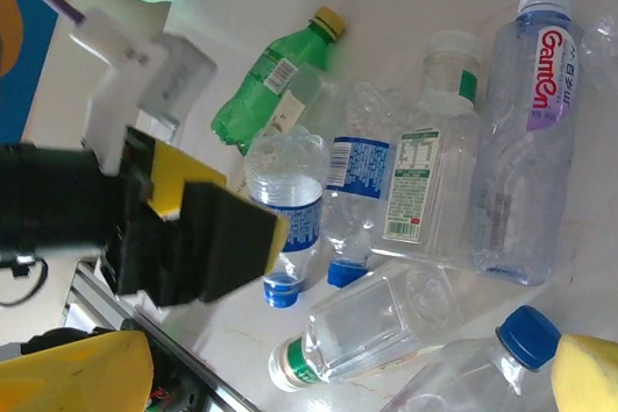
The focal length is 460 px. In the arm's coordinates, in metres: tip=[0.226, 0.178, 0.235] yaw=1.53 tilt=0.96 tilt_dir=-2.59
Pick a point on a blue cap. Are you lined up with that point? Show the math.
Blue cap: at (527, 334)
Spot straight below the gripper: (593, 336)
Offset right in the picture ≈ -0.025 m
Offset up in the picture ≈ 0.001 m
Picture right, in the arm's axes = (cos(yaw), sin(yaw)) = (cos(1.53), sin(1.53)) = (0.041, 0.999)
Picture up, in the arm's axes = (-sin(yaw), cos(yaw)) = (-0.999, 0.041)
Move = offset right × picture right + offset up × picture up = -0.025 × (0.041, 0.999) + 0.001 × (-0.999, 0.041) = (-0.002, -0.025) m
Goal = tip + move = (0.226, 0.178) + (-0.002, -0.025) = (0.224, 0.153) m
Length of the move = √((-0.002)² + (-0.025)²) = 0.025 m
Lined up (within 0.02 m)? 0.025 ≥ 0.02, so no
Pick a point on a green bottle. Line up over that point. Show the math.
Green bottle: at (248, 111)
Spot straight below the gripper: (593, 336)
Offset right in the picture ≈ -0.253 m
Offset up in the picture ≈ 0.197 m
Picture right, in the arm's axes = (cos(yaw), sin(yaw)) = (cos(1.53), sin(1.53)) = (0.041, 0.999)
Picture up, in the arm's axes = (-sin(yaw), cos(yaw)) = (-0.999, 0.041)
Move = offset right × picture right + offset up × picture up = -0.253 × (0.041, 0.999) + 0.197 × (-0.999, 0.041) = (-0.207, -0.245) m
Goal = tip + move = (0.226, 0.178) + (-0.207, -0.245) = (0.019, -0.067) m
Length of the move = √((-0.207)² + (-0.245)²) = 0.321 m
Lined up already (within 0.02 m)? 0.321 ≥ 0.02, so no
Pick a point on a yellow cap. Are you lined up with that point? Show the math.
Yellow cap: at (326, 18)
Spot straight below the gripper: (593, 336)
Offset right in the picture ≈ -0.186 m
Offset up in the picture ≈ 0.285 m
Picture right, in the arm's axes = (cos(yaw), sin(yaw)) = (cos(1.53), sin(1.53)) = (0.041, 0.999)
Picture up, in the arm's axes = (-sin(yaw), cos(yaw)) = (-0.999, 0.041)
Move = offset right × picture right + offset up × picture up = -0.186 × (0.041, 0.999) + 0.285 × (-0.999, 0.041) = (-0.292, -0.174) m
Goal = tip + move = (0.226, 0.178) + (-0.292, -0.174) = (-0.066, 0.004) m
Length of the move = √((-0.292)² + (-0.174)²) = 0.340 m
Lined up (within 0.02 m)? 0.340 ≥ 0.02, so no
